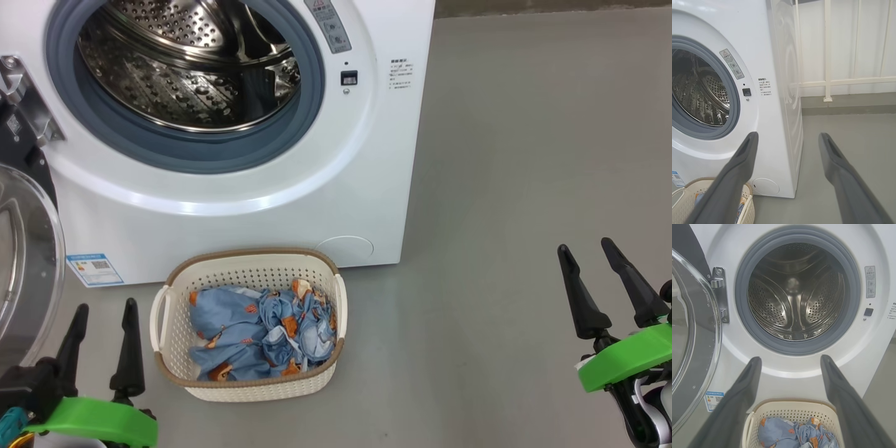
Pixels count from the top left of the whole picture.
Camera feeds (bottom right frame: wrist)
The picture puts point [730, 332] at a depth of 43.6 cm.
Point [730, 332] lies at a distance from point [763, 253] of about 22.3 cm.
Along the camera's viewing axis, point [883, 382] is 82.3 cm out.
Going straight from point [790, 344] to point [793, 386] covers 14.6 cm.
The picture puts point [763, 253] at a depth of 33.8 cm.
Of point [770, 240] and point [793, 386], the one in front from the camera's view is point [770, 240].
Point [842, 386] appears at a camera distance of 7.3 cm.
